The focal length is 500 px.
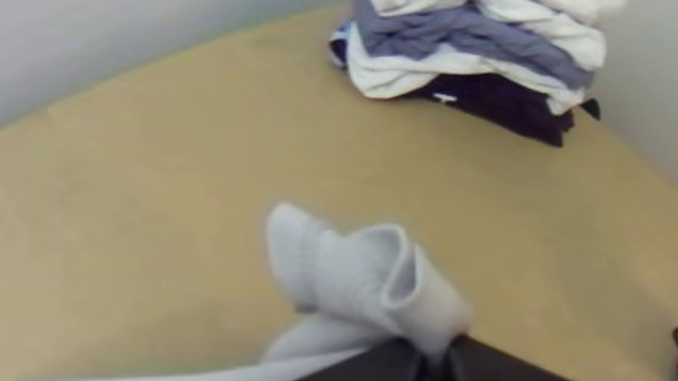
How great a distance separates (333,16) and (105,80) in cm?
33.4

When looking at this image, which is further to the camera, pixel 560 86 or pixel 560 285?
pixel 560 86

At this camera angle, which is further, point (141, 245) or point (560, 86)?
point (560, 86)

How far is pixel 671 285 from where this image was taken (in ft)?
1.501

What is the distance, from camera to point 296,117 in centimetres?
54.6

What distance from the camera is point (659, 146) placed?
1.515 metres

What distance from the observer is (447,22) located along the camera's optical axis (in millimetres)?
503

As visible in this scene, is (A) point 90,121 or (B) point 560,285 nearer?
(B) point 560,285

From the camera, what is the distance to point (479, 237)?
469 mm

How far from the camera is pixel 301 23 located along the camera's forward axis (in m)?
0.676

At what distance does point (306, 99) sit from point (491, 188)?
22.9 cm

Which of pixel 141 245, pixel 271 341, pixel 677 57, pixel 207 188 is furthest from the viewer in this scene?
pixel 677 57

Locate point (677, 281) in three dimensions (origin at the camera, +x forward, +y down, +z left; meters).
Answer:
(0.463, 0.101, -0.375)

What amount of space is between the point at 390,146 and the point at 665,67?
1.408m

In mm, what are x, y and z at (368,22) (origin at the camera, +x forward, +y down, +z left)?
(532, -185, -28)

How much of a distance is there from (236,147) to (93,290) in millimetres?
203

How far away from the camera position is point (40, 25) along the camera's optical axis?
0.475 meters

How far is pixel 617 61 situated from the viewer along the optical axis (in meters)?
1.576

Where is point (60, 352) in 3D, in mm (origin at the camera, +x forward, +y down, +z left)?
(339, 121, 226)

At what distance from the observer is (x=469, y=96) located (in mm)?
578

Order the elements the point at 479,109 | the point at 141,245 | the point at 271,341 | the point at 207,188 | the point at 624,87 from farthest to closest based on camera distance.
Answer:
the point at 624,87 > the point at 479,109 > the point at 207,188 > the point at 141,245 > the point at 271,341

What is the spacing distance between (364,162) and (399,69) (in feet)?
0.392

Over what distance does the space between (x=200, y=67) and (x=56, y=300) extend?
1.074 ft
